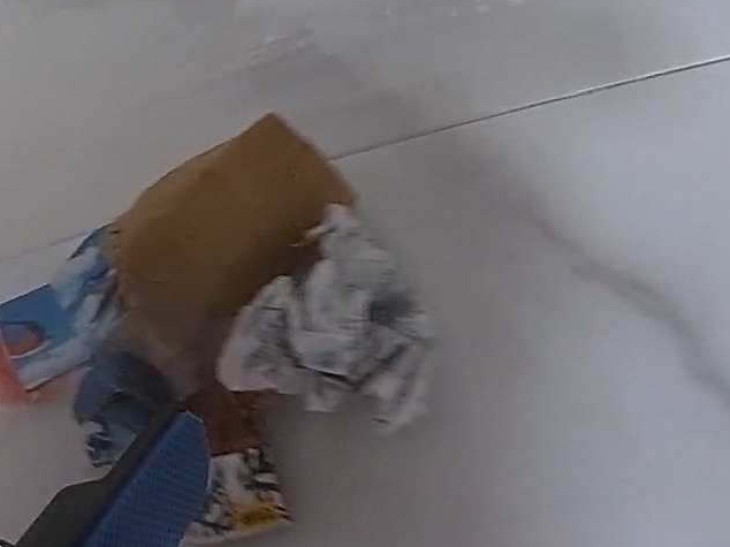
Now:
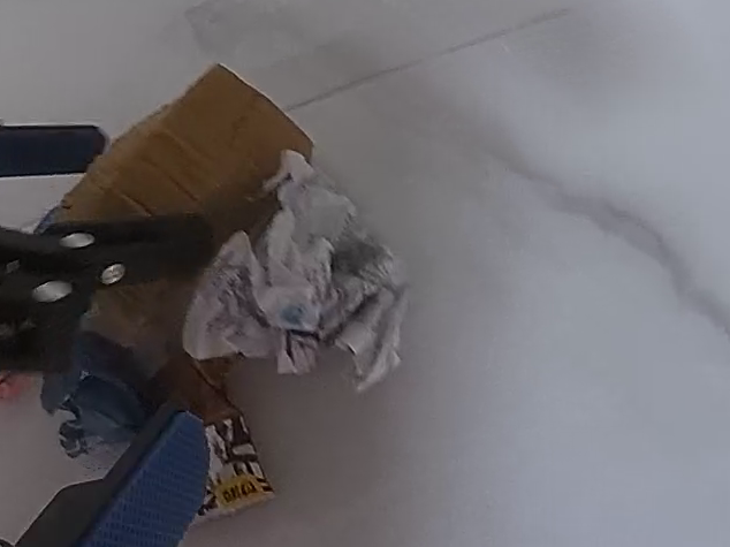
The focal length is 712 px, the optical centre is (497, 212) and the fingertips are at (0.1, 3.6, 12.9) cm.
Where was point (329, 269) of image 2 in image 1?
[364, 318]
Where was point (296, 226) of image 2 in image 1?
[336, 275]
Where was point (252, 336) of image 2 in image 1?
[286, 375]
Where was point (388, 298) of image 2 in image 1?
[417, 350]
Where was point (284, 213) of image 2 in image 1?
[326, 262]
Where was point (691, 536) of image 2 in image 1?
out of view
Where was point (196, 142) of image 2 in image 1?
[246, 184]
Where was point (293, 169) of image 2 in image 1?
[337, 221]
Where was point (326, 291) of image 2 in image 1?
[359, 339]
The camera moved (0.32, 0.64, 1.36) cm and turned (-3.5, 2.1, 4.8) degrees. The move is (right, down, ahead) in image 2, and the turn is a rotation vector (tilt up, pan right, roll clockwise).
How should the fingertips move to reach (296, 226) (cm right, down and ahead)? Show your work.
Same point in image 1: (336, 275)
Lens distortion: too large to triangulate
Depth ≈ 19.5 cm
Right of the camera ≈ -5.7 cm
Down from the camera ≈ 0.4 cm
Offset = (right, down, depth) - fingertips = (-5.7, 0.4, 19.5) - (0.1, 3.6, 12.9) = (-5.8, -3.2, 6.6) cm
If I closed now, would that point be between the fingertips? no
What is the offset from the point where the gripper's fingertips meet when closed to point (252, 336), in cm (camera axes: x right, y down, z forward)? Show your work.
Same point in image 1: (286, 375)
Lens distortion: too large to triangulate
Depth ≈ 19.6 cm
Right of the camera ≈ -7.1 cm
Down from the camera ≈ 3.6 cm
Offset = (right, down, depth) - fingertips = (-7.1, 3.6, 19.6) - (0.1, 3.6, 12.9) = (-7.2, 0.0, 6.7) cm
If I closed now, would that point be between the fingertips? no
